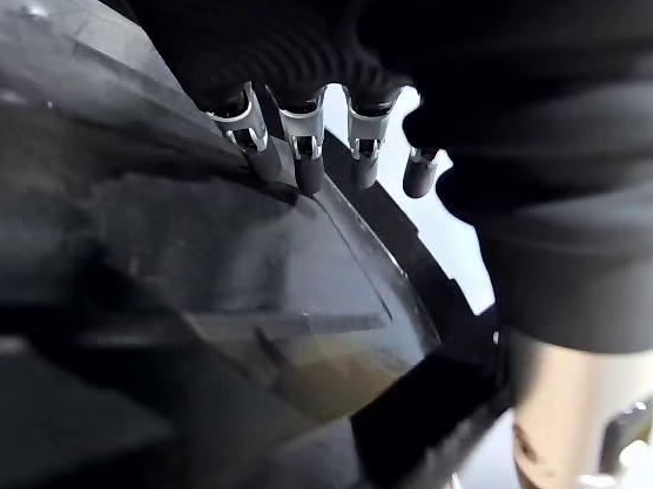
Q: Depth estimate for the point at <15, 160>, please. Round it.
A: Close to 10 cm.
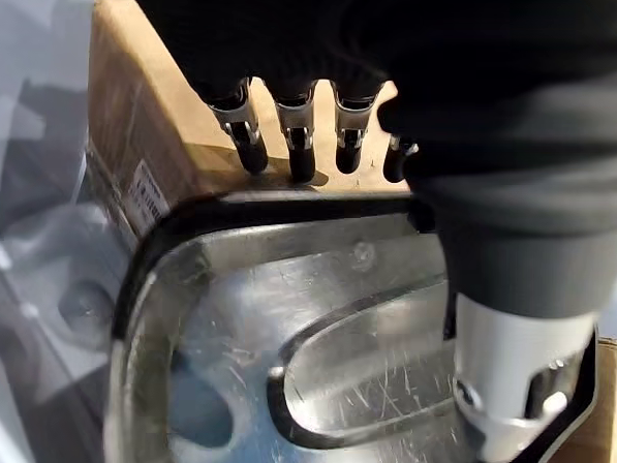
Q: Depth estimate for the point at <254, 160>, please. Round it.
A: Close to 15 cm.
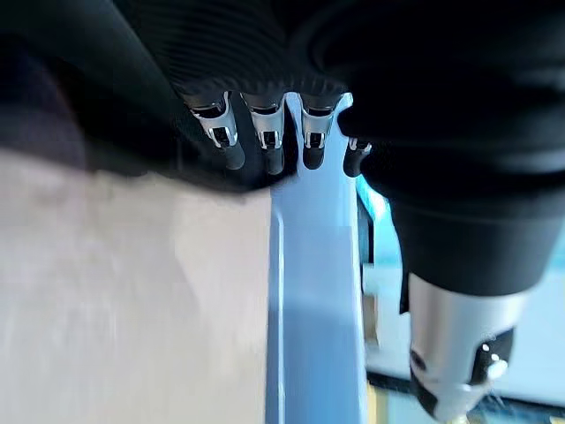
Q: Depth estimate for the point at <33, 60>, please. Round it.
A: Close to 11 cm.
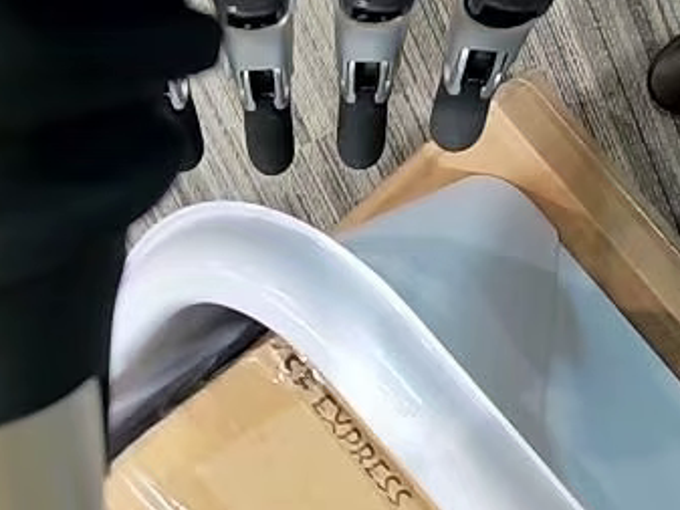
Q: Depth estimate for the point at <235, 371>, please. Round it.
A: Close to 26 cm.
